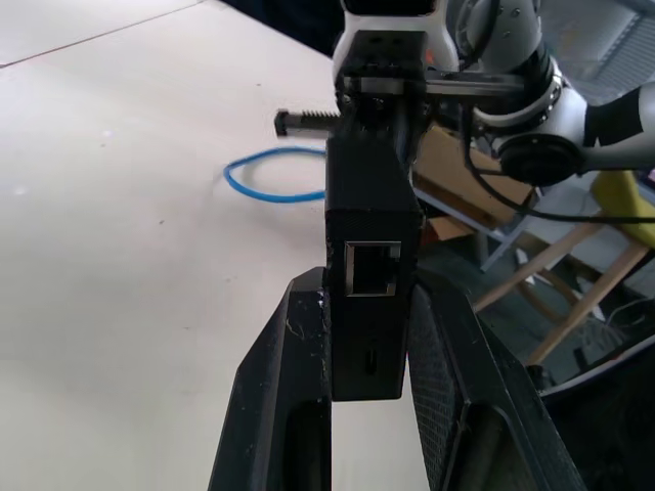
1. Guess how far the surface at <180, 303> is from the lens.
8.8 inches
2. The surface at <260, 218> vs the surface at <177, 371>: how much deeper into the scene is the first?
4.2 inches
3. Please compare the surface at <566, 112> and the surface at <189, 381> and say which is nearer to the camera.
The surface at <189, 381>
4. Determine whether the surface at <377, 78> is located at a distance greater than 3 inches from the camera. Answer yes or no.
Yes
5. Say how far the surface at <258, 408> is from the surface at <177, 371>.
6.0 inches
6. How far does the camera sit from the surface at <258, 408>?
2.4 inches
